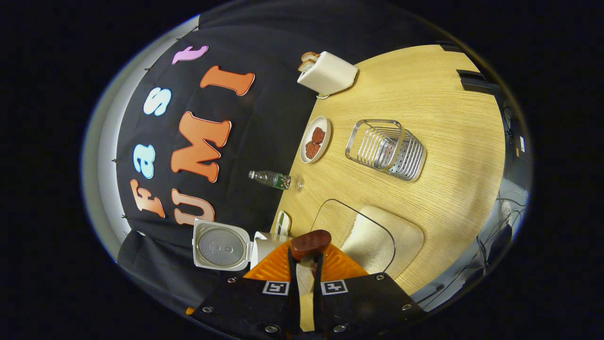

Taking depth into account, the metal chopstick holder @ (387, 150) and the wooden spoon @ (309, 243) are 0.23 metres apart.
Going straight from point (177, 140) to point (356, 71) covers 0.92 metres.
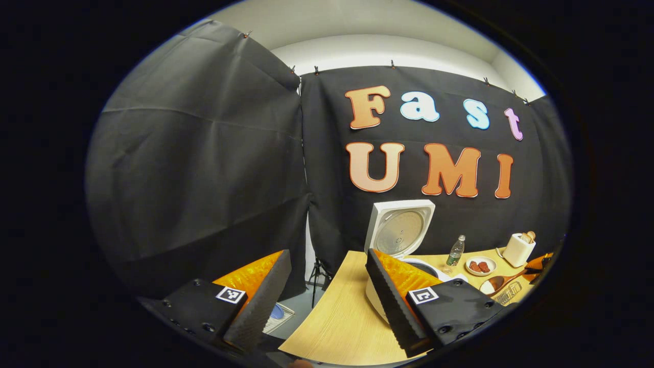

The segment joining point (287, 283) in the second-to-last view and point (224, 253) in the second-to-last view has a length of 0.56 metres.
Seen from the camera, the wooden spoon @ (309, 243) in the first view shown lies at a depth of 0.10 metres.
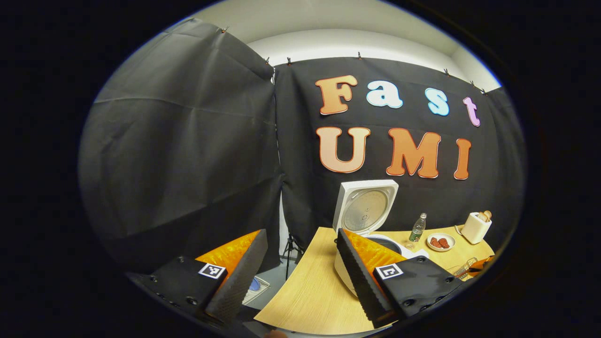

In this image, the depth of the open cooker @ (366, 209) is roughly 0.48 metres.
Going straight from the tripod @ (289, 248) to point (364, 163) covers 1.06 metres.
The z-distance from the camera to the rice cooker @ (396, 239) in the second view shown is 0.49 metres.
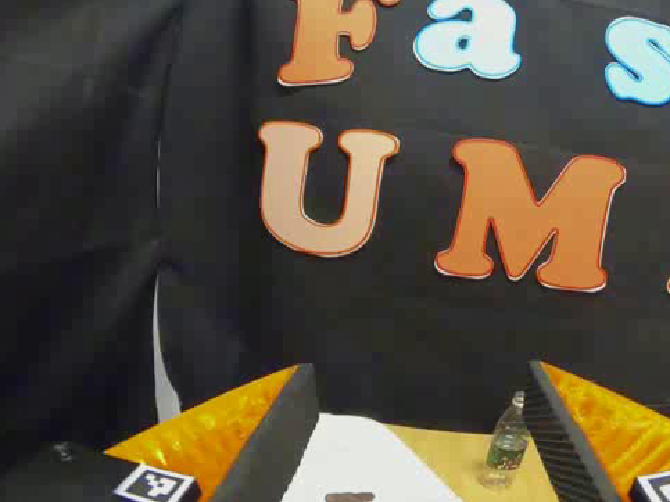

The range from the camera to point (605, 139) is 0.72 metres.
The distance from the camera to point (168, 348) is 1.15 metres.
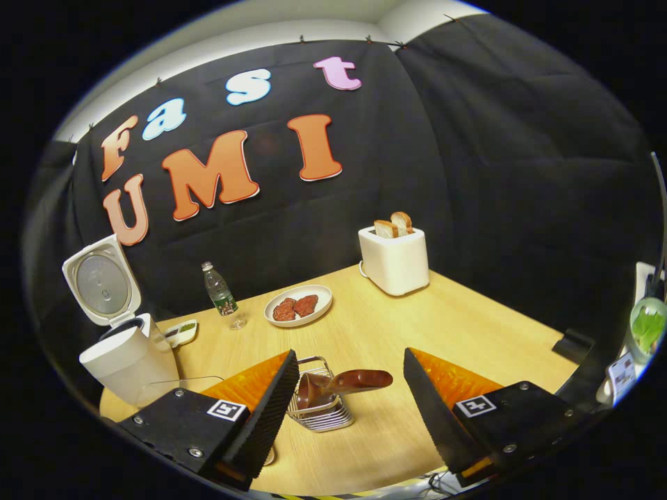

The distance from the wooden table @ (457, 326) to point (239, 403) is 0.40 metres.
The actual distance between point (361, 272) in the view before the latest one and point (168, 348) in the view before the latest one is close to 0.62 metres.
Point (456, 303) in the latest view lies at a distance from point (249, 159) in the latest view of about 0.82 metres.
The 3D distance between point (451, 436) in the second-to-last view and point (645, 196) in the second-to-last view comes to 0.70 metres.
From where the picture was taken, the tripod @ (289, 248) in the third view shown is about 1.21 metres away.
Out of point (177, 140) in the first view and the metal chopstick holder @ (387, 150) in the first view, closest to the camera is the metal chopstick holder @ (387, 150) in the first view.
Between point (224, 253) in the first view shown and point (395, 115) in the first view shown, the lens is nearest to point (395, 115) in the first view shown.
